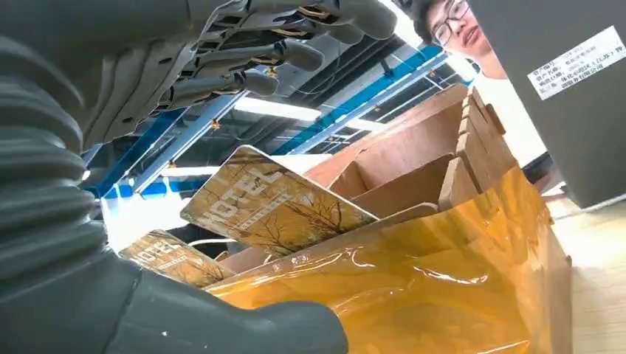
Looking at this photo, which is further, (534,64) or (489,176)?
(534,64)

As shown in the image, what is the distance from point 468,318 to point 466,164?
54 millimetres

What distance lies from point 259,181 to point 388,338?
0.069 meters

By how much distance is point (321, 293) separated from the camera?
0.124 m

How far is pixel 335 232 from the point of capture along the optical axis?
0.392 feet

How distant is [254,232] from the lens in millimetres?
126

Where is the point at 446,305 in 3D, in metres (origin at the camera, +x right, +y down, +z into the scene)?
(0.038, 0.037, 0.095)

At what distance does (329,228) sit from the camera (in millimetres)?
118

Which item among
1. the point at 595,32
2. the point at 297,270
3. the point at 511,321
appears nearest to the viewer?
the point at 511,321

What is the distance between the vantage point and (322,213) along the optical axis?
11.0cm

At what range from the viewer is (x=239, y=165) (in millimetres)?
95

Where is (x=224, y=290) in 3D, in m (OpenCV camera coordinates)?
(-0.049, 0.055, 0.163)

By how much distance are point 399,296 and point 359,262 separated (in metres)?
0.017

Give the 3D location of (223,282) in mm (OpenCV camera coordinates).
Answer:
(-51, 52, 165)

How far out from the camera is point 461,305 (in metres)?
0.093

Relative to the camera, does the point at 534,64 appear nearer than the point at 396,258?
No

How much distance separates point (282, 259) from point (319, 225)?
3.0 centimetres

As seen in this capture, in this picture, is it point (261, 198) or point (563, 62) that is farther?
point (563, 62)

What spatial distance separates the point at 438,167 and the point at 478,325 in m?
0.057

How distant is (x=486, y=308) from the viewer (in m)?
0.090

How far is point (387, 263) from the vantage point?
10.5 centimetres

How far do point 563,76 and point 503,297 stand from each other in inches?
7.89

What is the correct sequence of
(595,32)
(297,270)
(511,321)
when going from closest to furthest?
1. (511,321)
2. (297,270)
3. (595,32)
